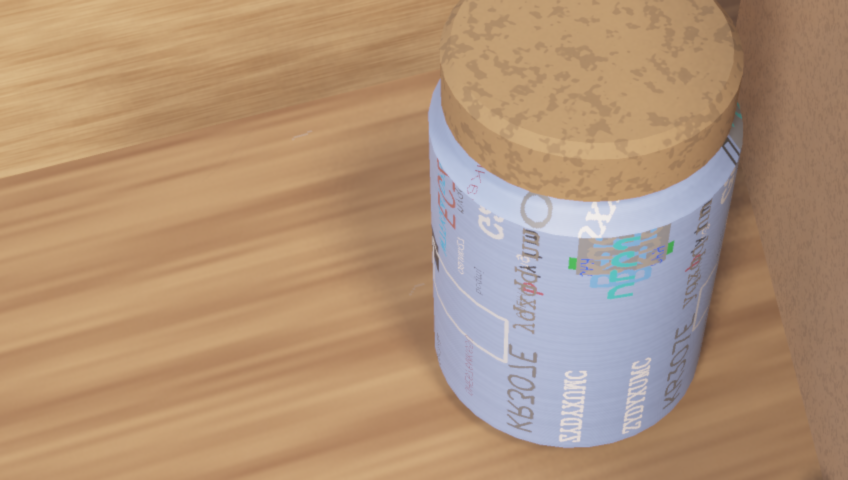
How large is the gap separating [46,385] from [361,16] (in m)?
0.549

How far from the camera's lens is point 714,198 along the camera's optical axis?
0.275 meters

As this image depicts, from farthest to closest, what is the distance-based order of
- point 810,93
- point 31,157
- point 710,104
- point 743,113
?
point 31,157 → point 743,113 → point 810,93 → point 710,104

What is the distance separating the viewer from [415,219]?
0.373 metres

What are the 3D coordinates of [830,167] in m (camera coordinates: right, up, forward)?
(0.083, 0.015, 0.304)

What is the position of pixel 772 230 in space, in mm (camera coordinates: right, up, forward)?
(83, 2, 354)

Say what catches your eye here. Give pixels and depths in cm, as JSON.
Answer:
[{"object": "jar", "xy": [579, 207], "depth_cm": 26.8}]

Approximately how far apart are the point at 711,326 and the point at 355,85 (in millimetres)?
576

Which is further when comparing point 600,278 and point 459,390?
point 459,390

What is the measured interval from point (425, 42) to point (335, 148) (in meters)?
0.516

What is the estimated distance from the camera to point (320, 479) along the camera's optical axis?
0.325m

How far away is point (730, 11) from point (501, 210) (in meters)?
0.175

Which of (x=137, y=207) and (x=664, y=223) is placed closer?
(x=664, y=223)

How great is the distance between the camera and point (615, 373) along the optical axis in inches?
11.89

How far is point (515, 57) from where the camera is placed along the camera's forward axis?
0.270m

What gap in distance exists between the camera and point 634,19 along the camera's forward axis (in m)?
0.276

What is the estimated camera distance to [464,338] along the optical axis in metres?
0.311

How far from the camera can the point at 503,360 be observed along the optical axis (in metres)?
0.305
